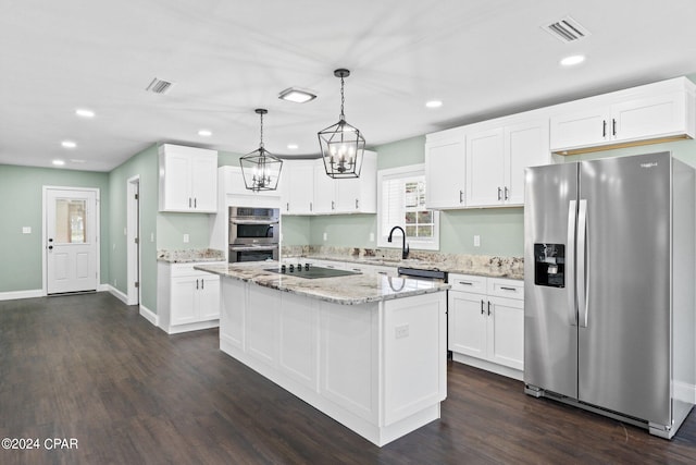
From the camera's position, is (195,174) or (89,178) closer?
(195,174)

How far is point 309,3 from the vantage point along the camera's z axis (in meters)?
2.19

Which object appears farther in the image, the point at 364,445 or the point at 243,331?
the point at 243,331

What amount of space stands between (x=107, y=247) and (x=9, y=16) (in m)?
7.23

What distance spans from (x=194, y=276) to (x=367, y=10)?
421 cm

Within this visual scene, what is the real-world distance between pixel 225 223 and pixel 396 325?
3.83m

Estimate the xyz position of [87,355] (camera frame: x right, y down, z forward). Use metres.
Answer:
(-2.79, 1.32, 4.36)

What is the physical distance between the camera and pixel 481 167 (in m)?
4.20

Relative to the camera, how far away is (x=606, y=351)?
287cm

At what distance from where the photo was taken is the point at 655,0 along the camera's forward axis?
7.10 feet

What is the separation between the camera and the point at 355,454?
8.01ft

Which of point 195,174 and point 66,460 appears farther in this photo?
point 195,174

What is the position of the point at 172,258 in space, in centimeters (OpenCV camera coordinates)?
(-246, 37, 569)

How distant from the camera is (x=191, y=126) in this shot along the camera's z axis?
4.76 m

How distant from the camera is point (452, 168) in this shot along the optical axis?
14.7 ft

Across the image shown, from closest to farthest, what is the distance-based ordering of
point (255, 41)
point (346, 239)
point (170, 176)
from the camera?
point (255, 41), point (170, 176), point (346, 239)

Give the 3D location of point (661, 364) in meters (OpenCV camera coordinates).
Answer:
(2.04, 0.86, 2.65)

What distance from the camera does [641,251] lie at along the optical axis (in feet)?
8.94

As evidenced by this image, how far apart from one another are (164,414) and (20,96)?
121 inches

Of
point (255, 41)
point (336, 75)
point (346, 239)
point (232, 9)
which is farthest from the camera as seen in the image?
point (346, 239)

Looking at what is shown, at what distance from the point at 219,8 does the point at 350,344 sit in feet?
7.07

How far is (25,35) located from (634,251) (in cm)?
416

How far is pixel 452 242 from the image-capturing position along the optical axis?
4875 millimetres
